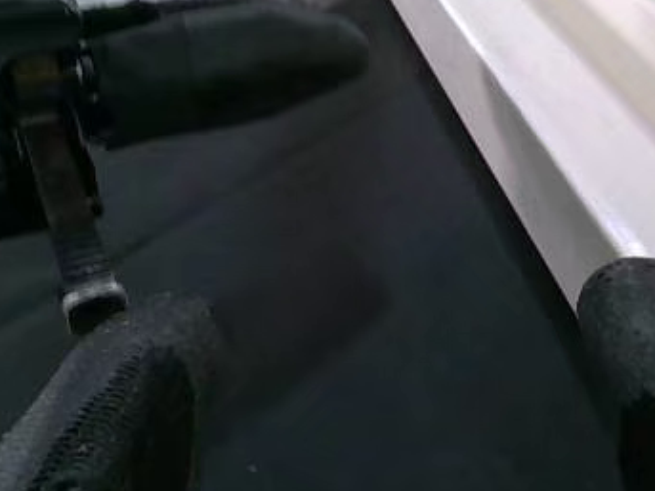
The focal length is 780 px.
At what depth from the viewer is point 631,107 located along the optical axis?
0.646 ft

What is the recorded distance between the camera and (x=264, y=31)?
0.18 m

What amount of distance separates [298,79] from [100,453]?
13.4cm

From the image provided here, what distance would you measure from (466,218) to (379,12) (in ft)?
0.46

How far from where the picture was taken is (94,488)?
0.07 meters

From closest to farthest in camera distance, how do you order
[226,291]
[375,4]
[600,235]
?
1. [600,235]
2. [226,291]
3. [375,4]

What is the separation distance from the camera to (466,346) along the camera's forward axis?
0.19m

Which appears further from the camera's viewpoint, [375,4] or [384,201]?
[375,4]

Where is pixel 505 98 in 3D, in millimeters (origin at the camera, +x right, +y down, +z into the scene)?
(42, -35, 182)

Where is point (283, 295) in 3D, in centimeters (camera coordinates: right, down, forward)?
(-1.2, 1.3, 21.2)

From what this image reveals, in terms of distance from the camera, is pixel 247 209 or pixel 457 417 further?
pixel 247 209

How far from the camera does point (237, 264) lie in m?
0.22

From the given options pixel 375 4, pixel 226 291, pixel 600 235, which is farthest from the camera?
pixel 375 4

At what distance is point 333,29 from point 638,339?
0.13 metres

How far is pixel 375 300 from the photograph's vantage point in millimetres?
203

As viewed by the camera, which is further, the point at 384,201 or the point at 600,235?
the point at 384,201

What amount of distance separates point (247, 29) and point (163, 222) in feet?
0.27

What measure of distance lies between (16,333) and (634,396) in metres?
0.20

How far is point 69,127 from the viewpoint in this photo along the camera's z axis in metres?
0.17

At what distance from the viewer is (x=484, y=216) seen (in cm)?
22.0

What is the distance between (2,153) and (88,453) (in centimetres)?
11.1

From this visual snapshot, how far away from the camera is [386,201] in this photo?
231mm

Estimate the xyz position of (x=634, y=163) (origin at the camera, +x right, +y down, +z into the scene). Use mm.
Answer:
(75, -20, 186)
